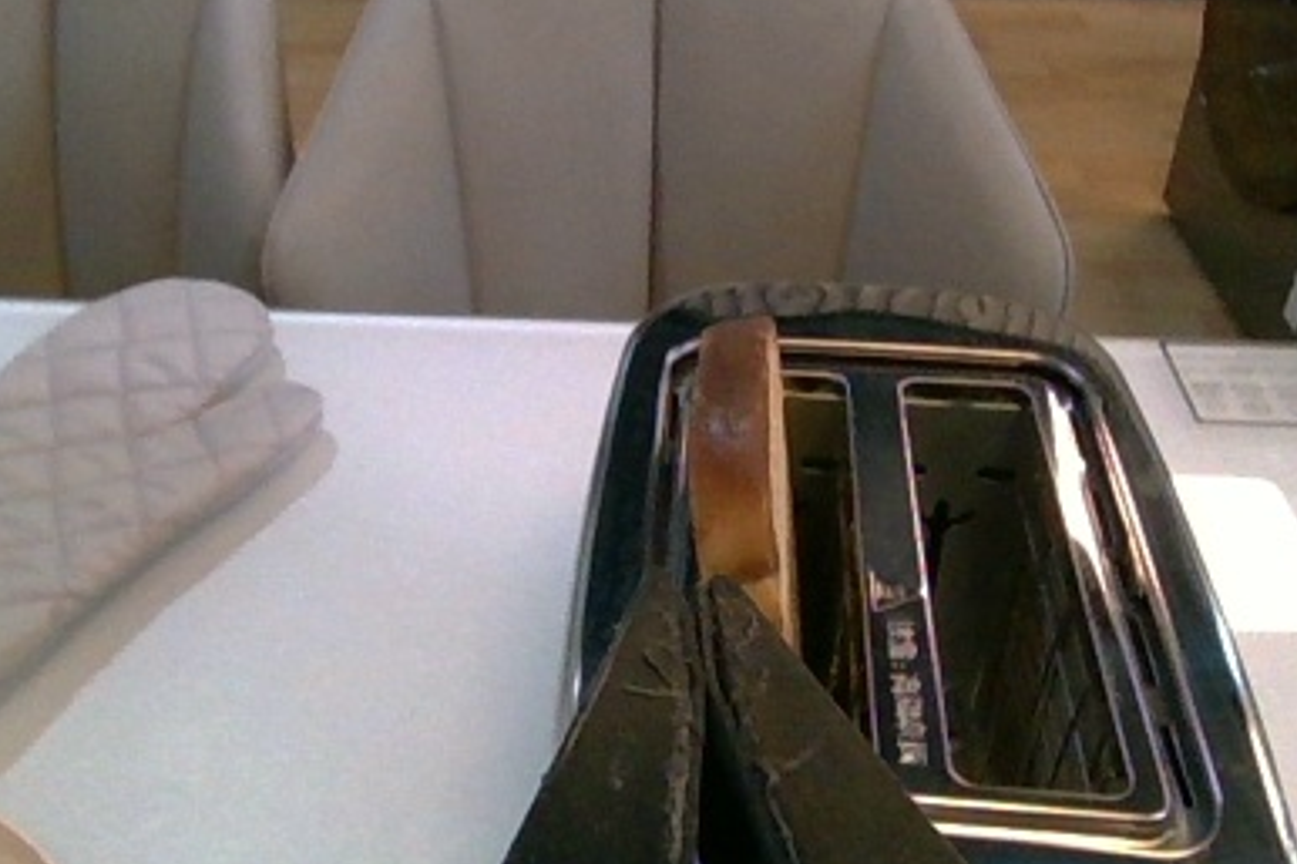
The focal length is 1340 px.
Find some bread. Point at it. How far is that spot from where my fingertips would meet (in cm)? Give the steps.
Where the fingertips would meet: pixel (683, 618), depth ~ 10.0 cm
Bread: pixel (737, 485), depth ~ 30.7 cm
Forward = object depth - fingertip depth = 30.7 - 10.0 = 20.7 cm
Right of the fingertips ~ 2.9 cm
Down from the fingertips ~ 1.6 cm
Straight-line distance = sqrt(forward**2 + right**2 + down**2) = sqrt(20.7**2 + 2.9**2 + 1.6**2) = 21.0 cm
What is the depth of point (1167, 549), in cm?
33.3
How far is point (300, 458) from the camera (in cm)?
66.2
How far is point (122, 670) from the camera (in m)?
0.546
